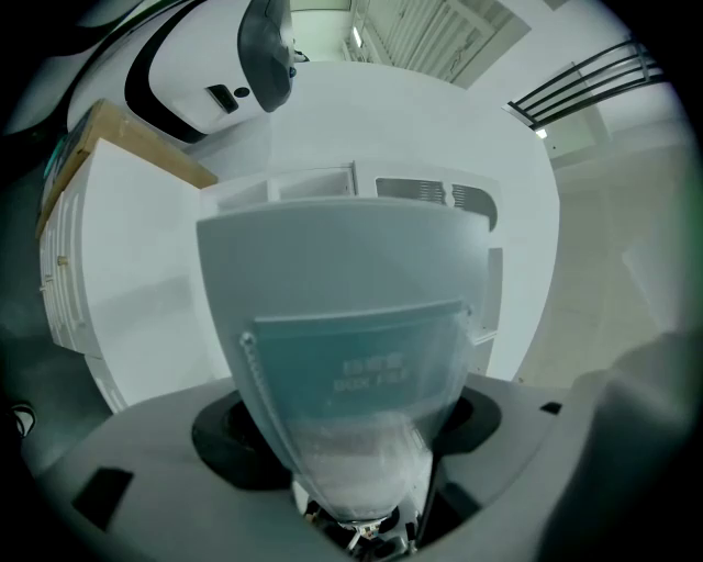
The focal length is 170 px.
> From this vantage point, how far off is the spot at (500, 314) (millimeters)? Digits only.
628
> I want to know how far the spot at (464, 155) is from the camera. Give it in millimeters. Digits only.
723
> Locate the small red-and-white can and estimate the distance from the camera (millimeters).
no small red-and-white can in view
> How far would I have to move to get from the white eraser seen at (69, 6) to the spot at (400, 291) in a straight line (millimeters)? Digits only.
not in frame
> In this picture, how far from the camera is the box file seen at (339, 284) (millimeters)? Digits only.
49
